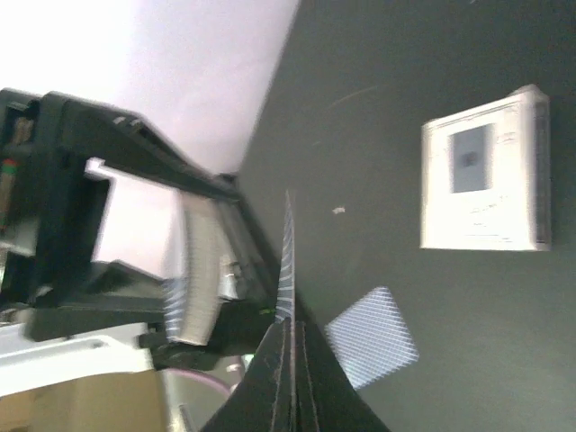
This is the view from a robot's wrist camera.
What's farther from the viewpoint: point (322, 287) or point (267, 261)? point (267, 261)
Depth estimate for point (443, 311), please. [cm] No need to be exact. 24
Can you measure point (316, 38) to point (322, 287) (cm)? No need to be exact. 29
Need depth of point (211, 127) from the camera. [cm] No need to be exact. 60
What's the length of the vector from point (459, 350) to point (211, 127) (cm)? No need to be exact. 50
Is point (459, 350) located more distant from the camera compared to point (332, 371)? yes
